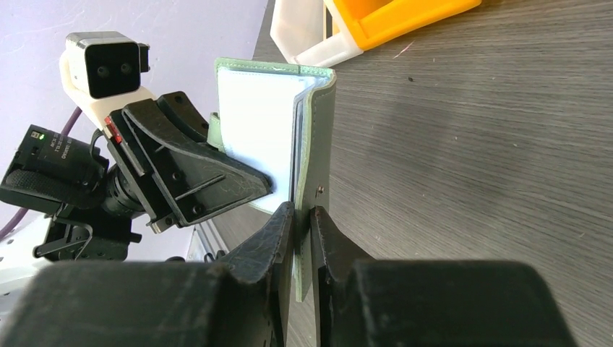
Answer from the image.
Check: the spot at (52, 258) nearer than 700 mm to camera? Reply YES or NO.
YES
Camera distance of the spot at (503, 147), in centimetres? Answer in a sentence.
The spot at (503, 147) lies at roughly 21.6 cm from the camera.
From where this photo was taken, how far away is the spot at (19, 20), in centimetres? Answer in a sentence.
The camera is separated from the spot at (19, 20) by 52.2 cm.
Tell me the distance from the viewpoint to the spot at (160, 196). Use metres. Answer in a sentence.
The spot at (160, 196) appears at a camera distance of 0.242 m.
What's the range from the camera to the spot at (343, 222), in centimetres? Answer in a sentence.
Along the camera's viewing axis, the spot at (343, 222) is 34.2 cm out.
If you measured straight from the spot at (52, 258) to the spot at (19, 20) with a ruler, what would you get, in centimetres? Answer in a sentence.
Taking depth into account, the spot at (52, 258) and the spot at (19, 20) are 47.2 cm apart.
